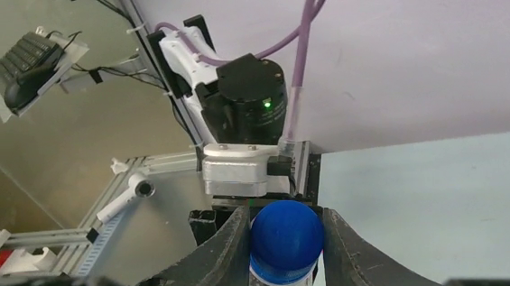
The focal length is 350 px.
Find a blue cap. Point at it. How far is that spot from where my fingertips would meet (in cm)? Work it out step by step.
Where the fingertips would meet: at (289, 213), depth ≈ 14.9 cm
Blue cap: at (286, 227), depth ≈ 13.6 cm
Ahead = object depth - fingertip depth = 13.6 - 14.9 = -1.3 cm
Right of the fingertips ≈ -0.1 cm
Down from the fingertips ≈ 0.4 cm
Straight-line distance = √(ahead² + right² + down²) = √((-1.3)² + (-0.1)² + 0.4²) = 1.4 cm
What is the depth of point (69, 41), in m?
0.698
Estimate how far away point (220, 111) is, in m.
0.304
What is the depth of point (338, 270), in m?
0.104
